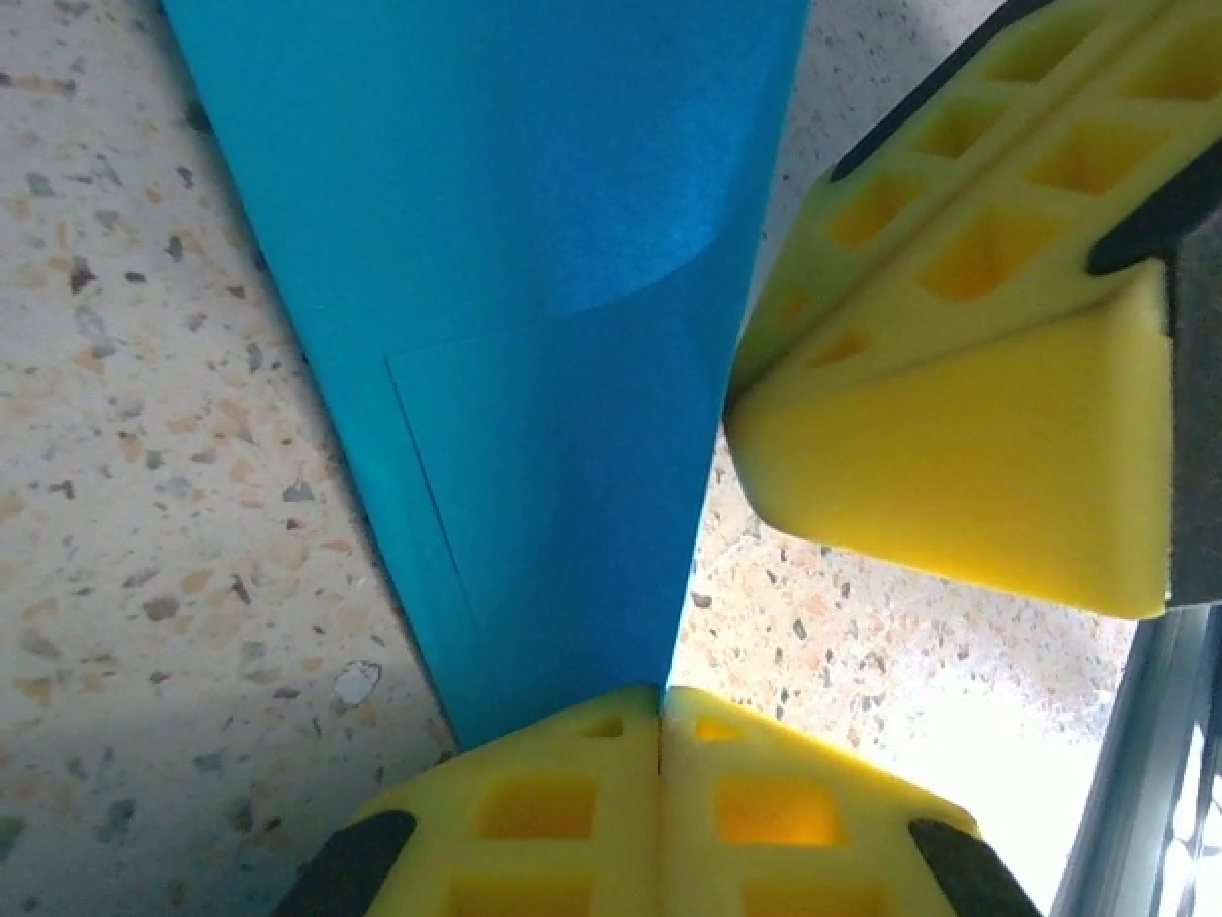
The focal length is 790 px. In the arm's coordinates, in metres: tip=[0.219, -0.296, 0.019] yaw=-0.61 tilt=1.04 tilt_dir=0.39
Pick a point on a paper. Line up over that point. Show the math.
Paper: pixel (547, 264)
Spot straight below the gripper: (603, 732)
Offset right in the image ≈ -0.019 m
Offset up in the image ≈ 0.056 m
Image right, in the arm's axes = (cos(yaw), sin(yaw)) = (cos(-0.61), sin(-0.61)) = (0.820, -0.573)
Image up, in the arm's axes = (-sin(yaw), cos(yaw)) = (0.573, 0.820)
Move = offset right × image right + offset up × image up = -0.019 × (0.820, -0.573) + 0.056 × (0.573, 0.820) = (0.017, 0.057) m
New position = tip + move = (0.219, -0.296) + (0.017, 0.057) = (0.236, -0.239) m
Distance to move = √(0.017² + 0.057²) = 0.059 m
Lined up before moving (within 0.02 m)? 0.059 ≥ 0.02, so no
